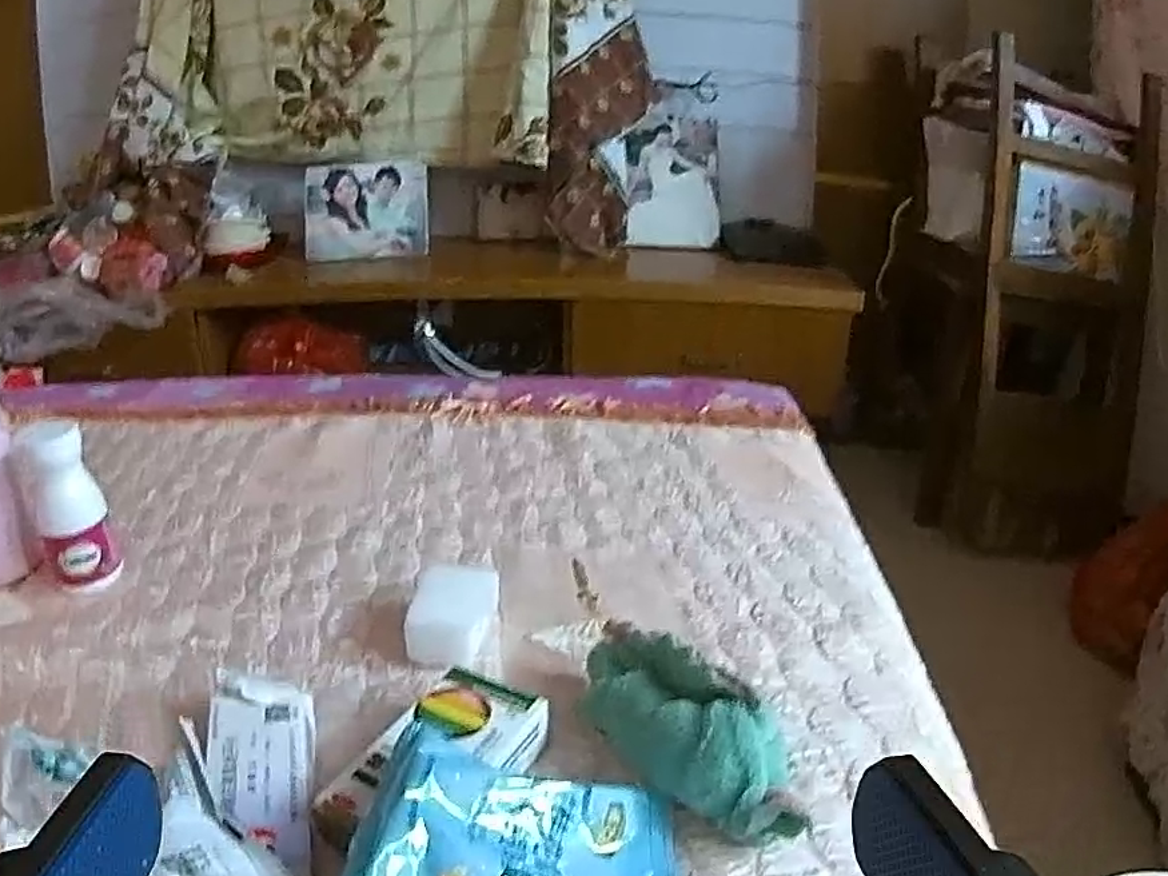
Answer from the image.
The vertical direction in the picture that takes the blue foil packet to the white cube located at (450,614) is up.
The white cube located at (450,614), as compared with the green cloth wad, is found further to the left in the image.
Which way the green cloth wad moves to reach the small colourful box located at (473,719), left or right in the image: left.
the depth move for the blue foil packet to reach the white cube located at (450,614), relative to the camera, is farther
